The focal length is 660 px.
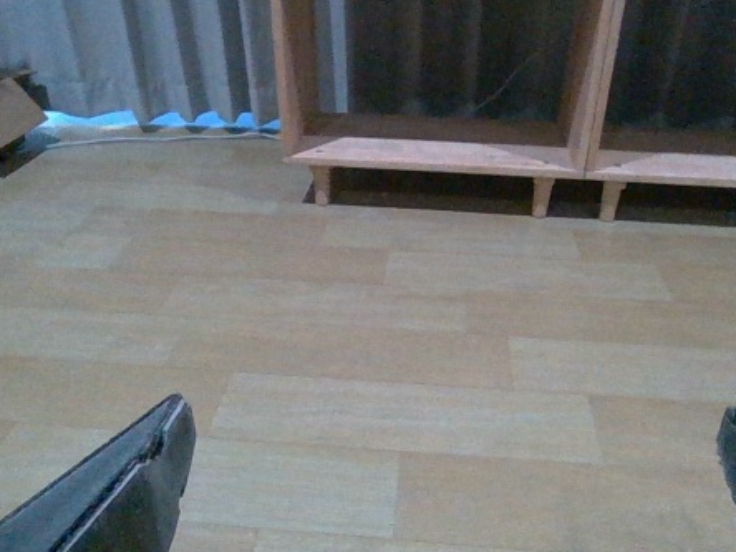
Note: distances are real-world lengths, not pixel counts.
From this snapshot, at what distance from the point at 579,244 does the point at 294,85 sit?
0.652 m

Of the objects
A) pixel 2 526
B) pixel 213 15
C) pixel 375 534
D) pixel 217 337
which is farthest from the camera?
pixel 213 15

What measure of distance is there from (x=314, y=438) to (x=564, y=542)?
0.321 metres

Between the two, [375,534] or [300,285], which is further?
[300,285]

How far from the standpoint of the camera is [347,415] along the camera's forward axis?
866 mm

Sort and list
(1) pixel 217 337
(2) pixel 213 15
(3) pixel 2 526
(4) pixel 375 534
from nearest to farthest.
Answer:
(3) pixel 2 526, (4) pixel 375 534, (1) pixel 217 337, (2) pixel 213 15

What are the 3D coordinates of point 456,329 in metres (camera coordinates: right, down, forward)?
(0.139, 0.083, 1.031)

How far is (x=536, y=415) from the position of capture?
2.833 ft

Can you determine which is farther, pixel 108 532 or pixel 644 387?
pixel 644 387

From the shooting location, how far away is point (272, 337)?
101.2 centimetres

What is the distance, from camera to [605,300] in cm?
110.8

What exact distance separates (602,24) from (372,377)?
2.537 feet

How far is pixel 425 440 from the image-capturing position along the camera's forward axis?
82.9 centimetres

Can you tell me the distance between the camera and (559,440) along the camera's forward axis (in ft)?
2.713

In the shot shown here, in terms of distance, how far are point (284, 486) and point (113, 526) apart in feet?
2.409

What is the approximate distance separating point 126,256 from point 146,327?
0.253m

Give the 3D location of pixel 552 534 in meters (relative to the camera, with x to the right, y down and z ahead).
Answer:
(0.204, 0.286, 0.716)

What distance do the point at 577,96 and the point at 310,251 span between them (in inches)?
25.00

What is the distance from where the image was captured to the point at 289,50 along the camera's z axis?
1.303 meters

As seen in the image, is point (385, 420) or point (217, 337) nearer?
point (385, 420)

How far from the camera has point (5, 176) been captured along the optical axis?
1566 mm

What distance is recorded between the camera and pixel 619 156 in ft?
4.633

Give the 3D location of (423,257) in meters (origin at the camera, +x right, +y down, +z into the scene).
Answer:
(0.104, -0.033, 1.233)
